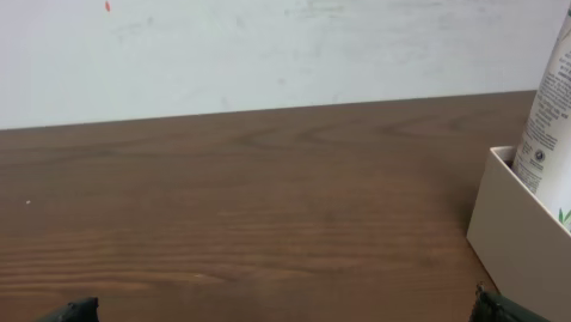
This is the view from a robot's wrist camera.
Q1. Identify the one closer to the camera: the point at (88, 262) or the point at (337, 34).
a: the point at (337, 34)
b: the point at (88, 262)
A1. b

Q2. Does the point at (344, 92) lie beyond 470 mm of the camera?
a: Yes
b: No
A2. a

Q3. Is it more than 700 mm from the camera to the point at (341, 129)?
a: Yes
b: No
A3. b

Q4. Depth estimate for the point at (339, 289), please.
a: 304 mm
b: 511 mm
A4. a

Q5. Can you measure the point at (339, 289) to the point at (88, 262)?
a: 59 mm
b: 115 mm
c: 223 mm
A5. c

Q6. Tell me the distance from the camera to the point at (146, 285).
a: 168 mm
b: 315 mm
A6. b

